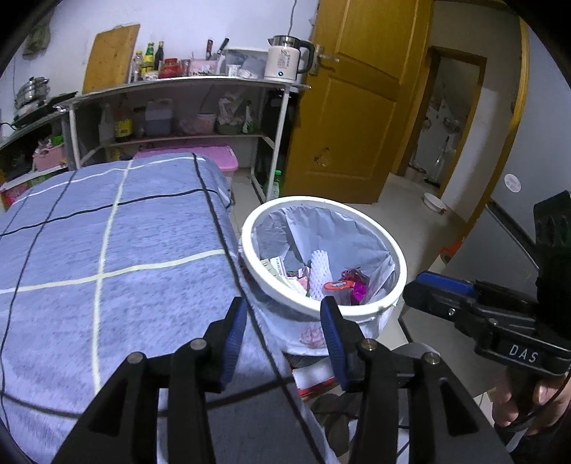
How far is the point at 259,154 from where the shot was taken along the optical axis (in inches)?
52.10

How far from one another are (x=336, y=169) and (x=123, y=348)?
1.387 meters

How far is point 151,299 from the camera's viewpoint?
18.4 centimetres

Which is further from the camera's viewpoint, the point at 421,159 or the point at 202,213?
the point at 421,159

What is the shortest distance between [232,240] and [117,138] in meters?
1.187

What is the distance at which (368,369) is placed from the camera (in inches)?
2.51

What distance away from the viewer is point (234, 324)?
0.094 m

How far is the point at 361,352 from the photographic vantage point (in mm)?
72

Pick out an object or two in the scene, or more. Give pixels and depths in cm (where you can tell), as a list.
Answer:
- white foam net sleeve (318, 273)
- pink storage box (221, 157): 97.5 cm
- white kettle (285, 58): 67.4 cm
- white-rimmed trash bin (357, 308): 21.8 cm
- metal shelf (185, 84): 69.9 cm
- blue checked cloth (107, 250): 21.2 cm

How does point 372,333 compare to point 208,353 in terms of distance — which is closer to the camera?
point 208,353

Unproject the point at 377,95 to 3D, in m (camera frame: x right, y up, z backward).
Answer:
(0.574, 0.903, -1.005)

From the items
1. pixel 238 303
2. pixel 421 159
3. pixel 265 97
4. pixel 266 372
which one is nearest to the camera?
pixel 238 303

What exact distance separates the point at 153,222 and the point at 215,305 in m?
0.161

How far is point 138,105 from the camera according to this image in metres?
0.833

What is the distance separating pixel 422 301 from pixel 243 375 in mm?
143

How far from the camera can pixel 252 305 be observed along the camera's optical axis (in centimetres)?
20.7

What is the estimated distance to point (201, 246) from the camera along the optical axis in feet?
0.808

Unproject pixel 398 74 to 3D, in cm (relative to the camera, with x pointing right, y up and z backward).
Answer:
(72.3, 106.0, -90.9)
